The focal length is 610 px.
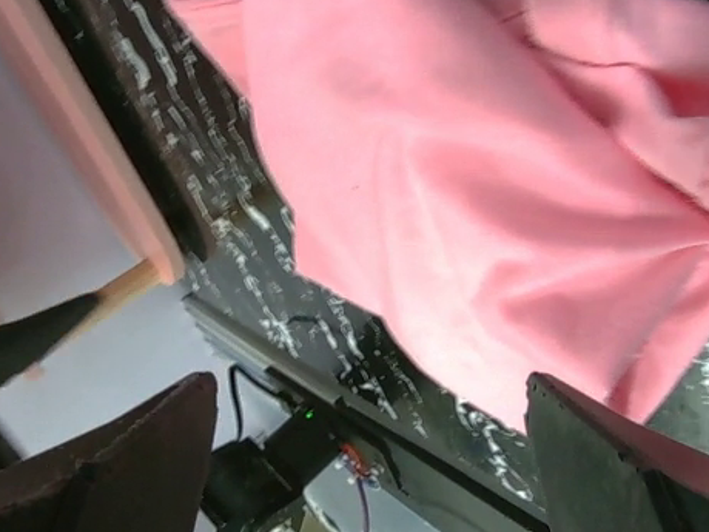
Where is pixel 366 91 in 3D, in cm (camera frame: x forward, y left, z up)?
(20.5, -0.4, 5.8)

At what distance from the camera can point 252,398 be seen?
2.482ft

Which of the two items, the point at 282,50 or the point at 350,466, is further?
the point at 350,466

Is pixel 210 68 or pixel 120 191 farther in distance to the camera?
pixel 120 191

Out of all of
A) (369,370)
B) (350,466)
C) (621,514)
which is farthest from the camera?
(350,466)

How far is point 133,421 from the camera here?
0.341ft

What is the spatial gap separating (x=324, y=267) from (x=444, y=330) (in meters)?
0.108

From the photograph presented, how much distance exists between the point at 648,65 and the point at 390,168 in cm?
9.1

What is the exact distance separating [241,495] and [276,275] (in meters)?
0.206

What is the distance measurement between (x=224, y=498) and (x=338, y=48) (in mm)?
443

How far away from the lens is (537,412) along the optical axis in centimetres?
13.4

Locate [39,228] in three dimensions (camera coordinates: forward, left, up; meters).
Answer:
(0.693, 0.356, 0.041)

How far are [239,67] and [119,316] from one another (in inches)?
22.84

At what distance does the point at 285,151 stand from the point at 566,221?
0.457ft

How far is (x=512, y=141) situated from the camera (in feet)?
0.572

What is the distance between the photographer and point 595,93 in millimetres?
167

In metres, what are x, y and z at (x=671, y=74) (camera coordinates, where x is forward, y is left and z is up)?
(0.151, -0.080, 0.048)

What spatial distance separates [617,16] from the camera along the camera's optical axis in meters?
0.153

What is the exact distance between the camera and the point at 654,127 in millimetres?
156

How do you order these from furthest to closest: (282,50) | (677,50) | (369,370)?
(369,370)
(282,50)
(677,50)

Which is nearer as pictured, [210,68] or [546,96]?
[546,96]

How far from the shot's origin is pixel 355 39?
198mm

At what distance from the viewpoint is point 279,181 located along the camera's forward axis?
0.976 feet
